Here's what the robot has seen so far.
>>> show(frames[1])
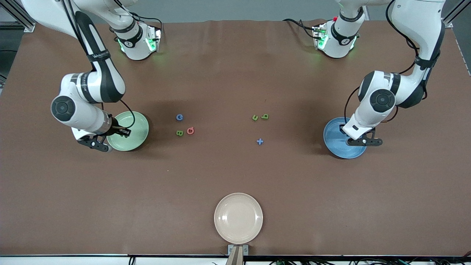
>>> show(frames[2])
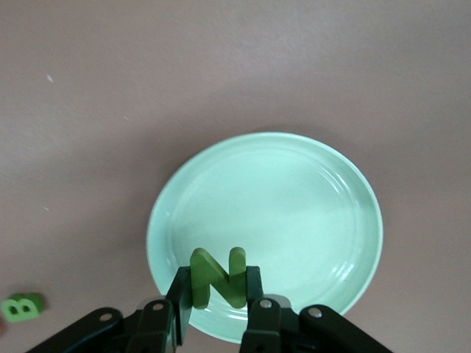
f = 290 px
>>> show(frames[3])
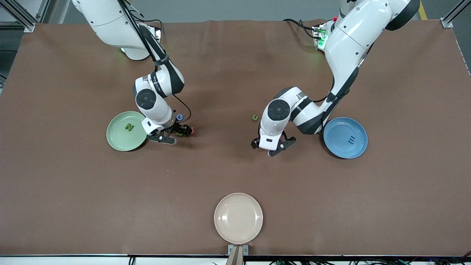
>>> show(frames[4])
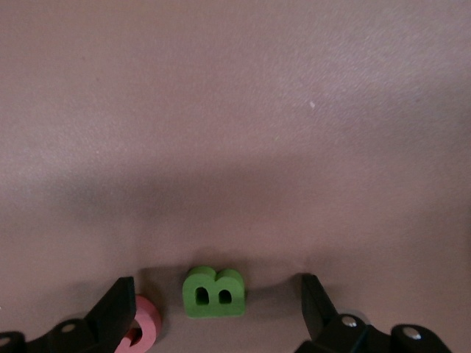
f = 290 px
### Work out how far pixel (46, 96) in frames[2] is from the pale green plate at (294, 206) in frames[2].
It's about 22.3 centimetres.

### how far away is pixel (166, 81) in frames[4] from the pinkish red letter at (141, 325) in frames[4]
It comes to 12.8 centimetres.

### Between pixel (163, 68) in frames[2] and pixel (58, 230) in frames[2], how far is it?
That's roughly 17.1 centimetres.

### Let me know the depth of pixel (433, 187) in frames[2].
25.8 centimetres.

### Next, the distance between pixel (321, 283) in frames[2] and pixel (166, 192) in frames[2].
17.0 centimetres or so.

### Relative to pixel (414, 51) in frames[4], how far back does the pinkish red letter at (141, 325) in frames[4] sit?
The pinkish red letter at (141, 325) in frames[4] is farther by 2.2 centimetres.

